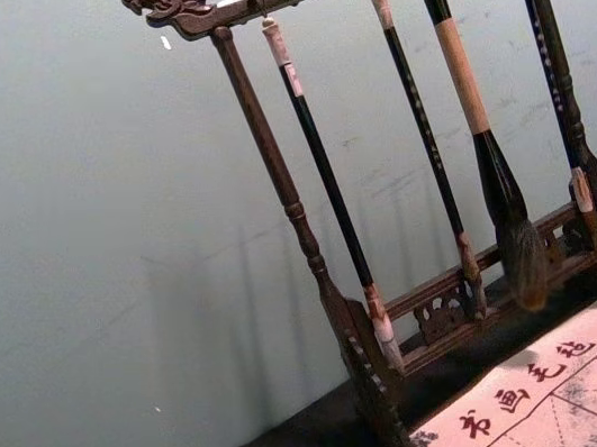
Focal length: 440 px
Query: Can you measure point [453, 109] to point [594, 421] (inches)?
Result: 12.1 inches
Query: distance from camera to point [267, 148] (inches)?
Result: 9.7 inches
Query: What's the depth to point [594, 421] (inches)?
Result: 8.5 inches
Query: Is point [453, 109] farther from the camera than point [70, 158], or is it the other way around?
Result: point [453, 109]
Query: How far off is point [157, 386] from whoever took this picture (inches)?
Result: 14.7 inches
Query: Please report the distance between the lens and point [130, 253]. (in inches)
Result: 14.0 inches
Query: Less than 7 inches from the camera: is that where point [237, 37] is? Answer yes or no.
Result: no
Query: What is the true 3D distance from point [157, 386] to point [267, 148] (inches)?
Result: 9.6 inches
